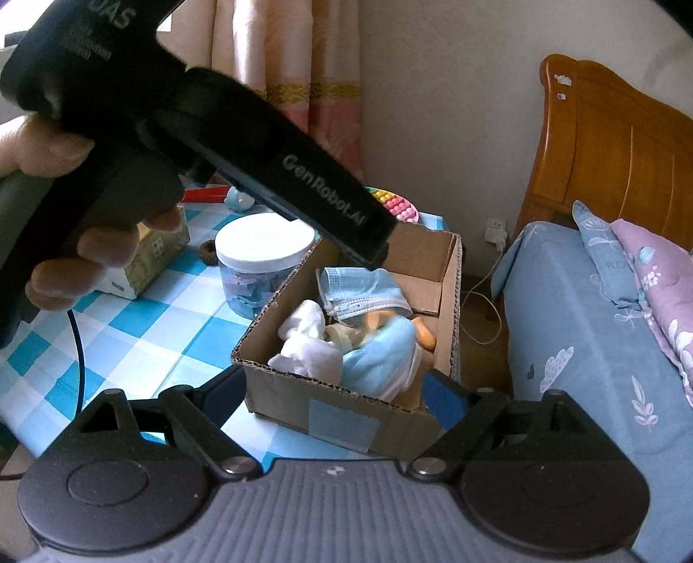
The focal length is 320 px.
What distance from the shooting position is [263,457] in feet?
0.642

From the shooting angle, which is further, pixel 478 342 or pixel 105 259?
pixel 478 342

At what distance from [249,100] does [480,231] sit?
125.8 centimetres

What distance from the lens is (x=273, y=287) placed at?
28.3cm

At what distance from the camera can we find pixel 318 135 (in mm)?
778

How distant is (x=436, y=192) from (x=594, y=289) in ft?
2.278

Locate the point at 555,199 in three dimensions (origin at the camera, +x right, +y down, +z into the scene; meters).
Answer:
(0.697, -0.311, 0.828)

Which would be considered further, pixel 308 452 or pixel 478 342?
pixel 478 342

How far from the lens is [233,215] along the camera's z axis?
48.7cm

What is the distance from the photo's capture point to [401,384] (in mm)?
218

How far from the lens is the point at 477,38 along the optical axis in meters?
0.743

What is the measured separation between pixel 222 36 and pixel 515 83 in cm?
91.7

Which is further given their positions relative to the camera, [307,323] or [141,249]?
[141,249]

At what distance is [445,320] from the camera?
25.7cm

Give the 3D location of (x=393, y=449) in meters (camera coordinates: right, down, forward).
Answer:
(0.036, 0.098, 0.188)

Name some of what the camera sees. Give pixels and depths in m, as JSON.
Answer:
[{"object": "open cardboard box", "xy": [346, 411], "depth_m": 0.175}, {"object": "white-lidded jar", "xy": [264, 256], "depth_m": 0.269}]

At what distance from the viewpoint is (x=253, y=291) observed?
28.5 centimetres

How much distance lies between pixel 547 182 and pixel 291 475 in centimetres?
108.4
